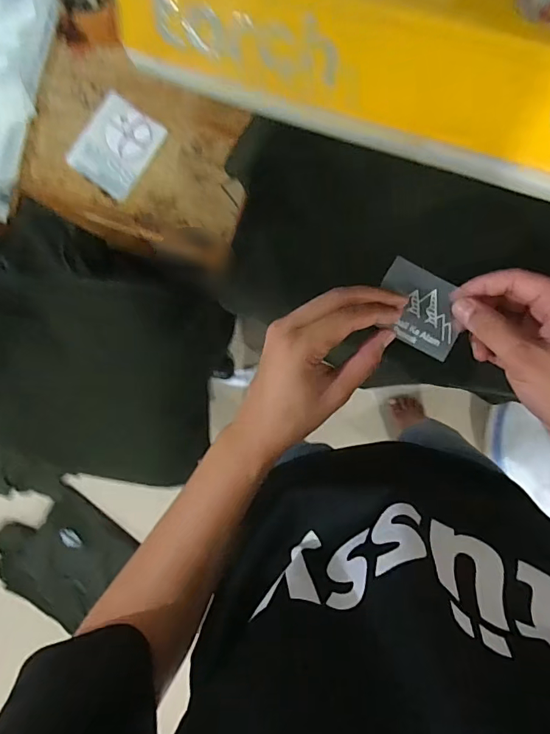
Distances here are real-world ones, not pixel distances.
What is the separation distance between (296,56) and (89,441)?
1.01m

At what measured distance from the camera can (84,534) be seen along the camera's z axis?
54.94 inches

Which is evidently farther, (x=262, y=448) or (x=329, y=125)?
(x=262, y=448)

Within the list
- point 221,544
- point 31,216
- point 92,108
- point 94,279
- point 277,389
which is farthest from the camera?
point 94,279

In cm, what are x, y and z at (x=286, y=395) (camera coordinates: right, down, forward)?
(0.7, 1.8, 29.7)

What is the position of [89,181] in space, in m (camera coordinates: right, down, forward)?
(-0.226, -0.227, 0.556)

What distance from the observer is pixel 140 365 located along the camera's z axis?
42.20 inches

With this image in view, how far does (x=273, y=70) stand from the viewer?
164 millimetres

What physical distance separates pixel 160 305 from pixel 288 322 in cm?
79.1

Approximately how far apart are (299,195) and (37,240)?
69.4 cm

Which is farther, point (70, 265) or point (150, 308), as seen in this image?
point (150, 308)

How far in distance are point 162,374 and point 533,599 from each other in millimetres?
937

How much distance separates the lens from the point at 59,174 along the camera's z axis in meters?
0.57

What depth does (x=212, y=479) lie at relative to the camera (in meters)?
0.33

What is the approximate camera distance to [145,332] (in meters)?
1.05

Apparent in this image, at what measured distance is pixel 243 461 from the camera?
32.3 centimetres

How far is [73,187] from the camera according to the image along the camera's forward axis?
56.7 centimetres

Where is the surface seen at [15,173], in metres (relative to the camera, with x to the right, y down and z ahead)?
(-0.315, -0.235, 0.554)

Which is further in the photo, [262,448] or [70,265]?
[70,265]

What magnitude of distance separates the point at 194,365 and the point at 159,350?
3.52 inches

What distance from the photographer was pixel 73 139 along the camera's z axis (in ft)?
1.84

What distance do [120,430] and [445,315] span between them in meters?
0.91

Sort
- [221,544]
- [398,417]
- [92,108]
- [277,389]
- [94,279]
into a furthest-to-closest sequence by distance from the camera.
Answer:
[398,417], [94,279], [92,108], [221,544], [277,389]
